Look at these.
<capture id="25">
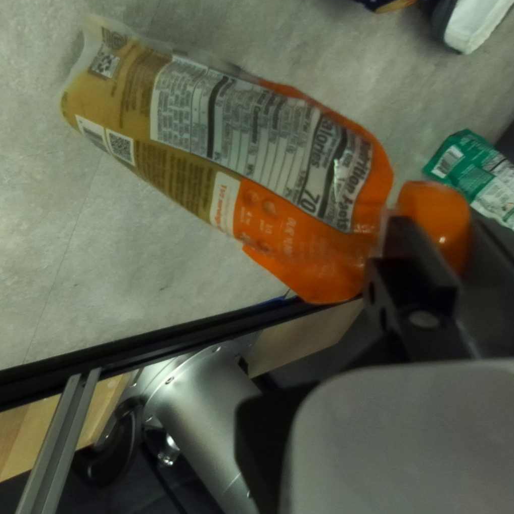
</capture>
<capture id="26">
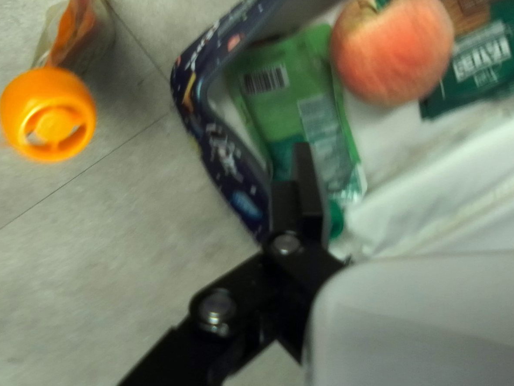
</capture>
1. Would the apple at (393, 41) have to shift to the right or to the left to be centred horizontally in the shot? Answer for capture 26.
left
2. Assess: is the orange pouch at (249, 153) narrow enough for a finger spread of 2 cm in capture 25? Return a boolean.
false
